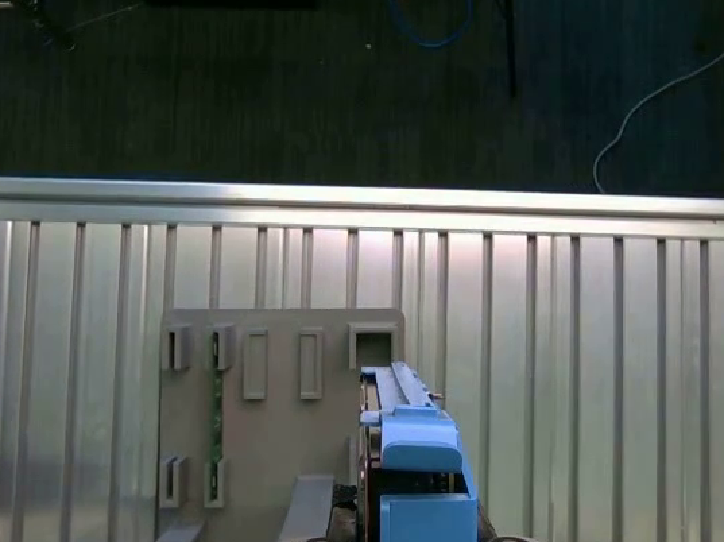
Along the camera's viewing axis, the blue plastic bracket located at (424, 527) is 4.2 in out.
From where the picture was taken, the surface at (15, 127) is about 51.4 in away.
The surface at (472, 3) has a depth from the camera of 52.4 in.
